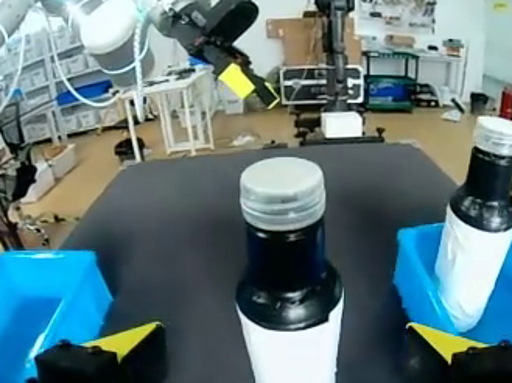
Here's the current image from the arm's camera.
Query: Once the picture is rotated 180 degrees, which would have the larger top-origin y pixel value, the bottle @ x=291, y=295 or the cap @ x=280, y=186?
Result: the cap
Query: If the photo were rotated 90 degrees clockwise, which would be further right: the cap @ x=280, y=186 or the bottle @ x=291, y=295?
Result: the cap
